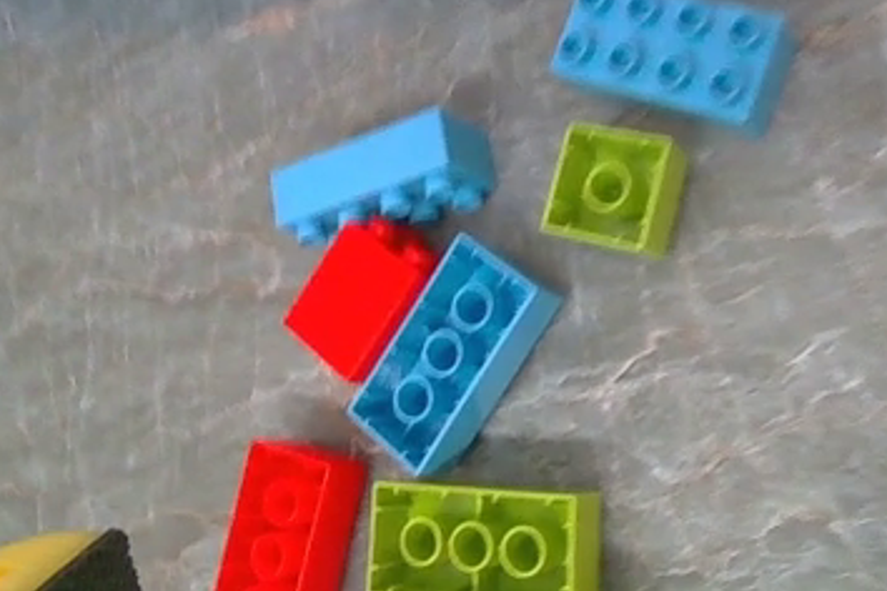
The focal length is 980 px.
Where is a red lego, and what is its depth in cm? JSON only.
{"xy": [299, 497], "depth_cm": 29.4}
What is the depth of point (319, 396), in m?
0.325
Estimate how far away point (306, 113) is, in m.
0.352
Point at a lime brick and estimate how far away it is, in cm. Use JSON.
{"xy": [467, 547], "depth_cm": 27.5}
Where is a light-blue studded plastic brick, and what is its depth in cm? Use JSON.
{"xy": [477, 321], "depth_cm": 29.2}
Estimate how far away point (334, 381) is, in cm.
32.4
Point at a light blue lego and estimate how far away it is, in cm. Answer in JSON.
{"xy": [422, 166], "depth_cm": 29.1}
